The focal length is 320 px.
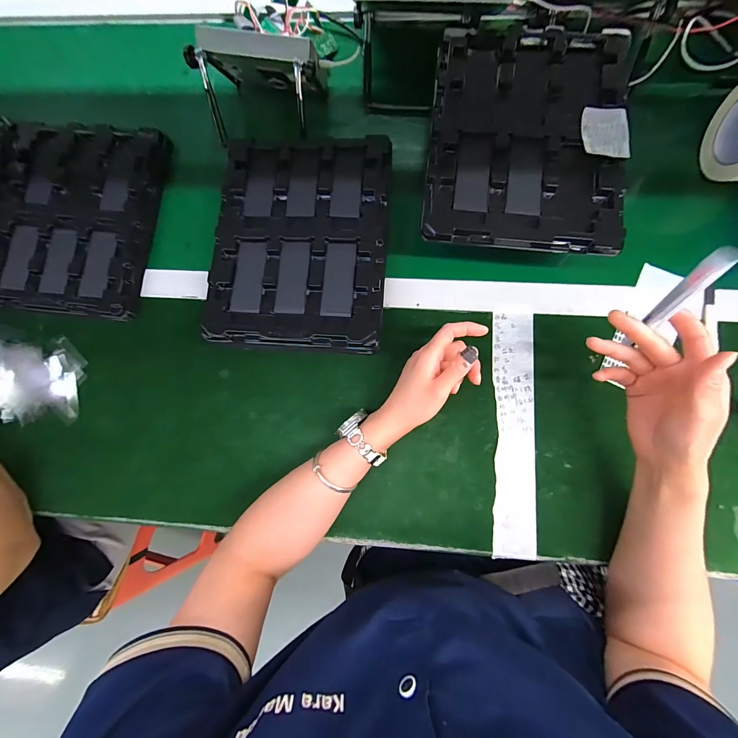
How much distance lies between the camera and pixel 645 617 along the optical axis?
0.321 meters

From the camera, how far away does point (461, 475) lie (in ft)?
1.277

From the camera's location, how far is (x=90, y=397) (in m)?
0.432

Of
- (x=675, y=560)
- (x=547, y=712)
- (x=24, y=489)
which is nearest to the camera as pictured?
(x=547, y=712)

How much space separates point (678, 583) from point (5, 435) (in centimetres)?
81.1

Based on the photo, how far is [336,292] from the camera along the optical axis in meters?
0.382

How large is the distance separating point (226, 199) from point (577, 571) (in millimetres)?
647

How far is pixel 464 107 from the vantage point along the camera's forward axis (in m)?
0.376

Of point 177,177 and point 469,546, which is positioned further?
point 177,177

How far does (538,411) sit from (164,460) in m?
0.489

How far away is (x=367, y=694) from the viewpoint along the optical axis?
20.4 cm

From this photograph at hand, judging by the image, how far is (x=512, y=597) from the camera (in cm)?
34.0

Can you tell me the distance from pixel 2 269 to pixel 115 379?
0.742ft

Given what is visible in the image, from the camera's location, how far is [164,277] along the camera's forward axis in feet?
1.450

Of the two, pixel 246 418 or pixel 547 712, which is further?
pixel 246 418

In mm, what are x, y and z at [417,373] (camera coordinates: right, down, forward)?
(52, 5, 336)

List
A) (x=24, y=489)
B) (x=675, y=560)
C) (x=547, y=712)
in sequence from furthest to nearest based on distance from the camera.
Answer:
(x=24, y=489), (x=675, y=560), (x=547, y=712)

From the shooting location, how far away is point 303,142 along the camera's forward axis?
1.390 ft

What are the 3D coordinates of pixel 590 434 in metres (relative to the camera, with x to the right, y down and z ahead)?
(0.271, 0.080, 0.385)

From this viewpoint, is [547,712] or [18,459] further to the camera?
[18,459]

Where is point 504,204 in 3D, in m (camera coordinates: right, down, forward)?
(0.153, -0.185, 0.355)

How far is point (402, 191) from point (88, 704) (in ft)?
1.906

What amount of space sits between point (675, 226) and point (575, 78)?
0.270 metres
